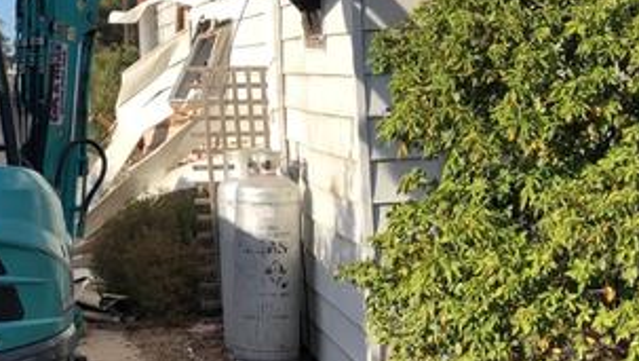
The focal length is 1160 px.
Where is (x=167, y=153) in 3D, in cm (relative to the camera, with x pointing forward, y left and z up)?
(990, 130, 23)

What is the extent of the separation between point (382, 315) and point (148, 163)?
525cm

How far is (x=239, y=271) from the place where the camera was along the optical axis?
754cm

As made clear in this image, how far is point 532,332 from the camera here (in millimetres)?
4296

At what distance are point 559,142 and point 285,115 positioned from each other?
4.15 m

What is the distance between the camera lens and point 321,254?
737cm

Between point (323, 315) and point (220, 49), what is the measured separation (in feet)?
12.3

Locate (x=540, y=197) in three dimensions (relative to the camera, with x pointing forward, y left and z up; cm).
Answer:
(433, -79, -6)

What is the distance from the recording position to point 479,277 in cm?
439

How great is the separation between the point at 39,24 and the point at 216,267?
13.1 ft

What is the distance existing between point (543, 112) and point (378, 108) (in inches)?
78.3

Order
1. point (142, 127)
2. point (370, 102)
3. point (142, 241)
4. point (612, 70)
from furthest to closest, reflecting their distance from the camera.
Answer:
point (142, 127) > point (142, 241) > point (370, 102) > point (612, 70)

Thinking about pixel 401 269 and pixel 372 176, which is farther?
pixel 372 176

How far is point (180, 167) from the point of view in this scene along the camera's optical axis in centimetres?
1001

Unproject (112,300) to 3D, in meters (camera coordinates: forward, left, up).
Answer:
(8.92, 1.59, -0.93)

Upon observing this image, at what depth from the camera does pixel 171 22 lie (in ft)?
50.2

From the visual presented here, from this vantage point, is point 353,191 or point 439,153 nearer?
point 439,153

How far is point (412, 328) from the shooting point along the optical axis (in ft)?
15.4

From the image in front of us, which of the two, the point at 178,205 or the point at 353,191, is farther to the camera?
the point at 178,205

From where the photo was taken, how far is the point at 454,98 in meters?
4.50

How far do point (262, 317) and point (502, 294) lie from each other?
3.37 m

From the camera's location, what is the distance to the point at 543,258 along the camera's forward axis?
167 inches

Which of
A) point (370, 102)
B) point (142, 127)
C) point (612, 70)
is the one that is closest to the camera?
point (612, 70)
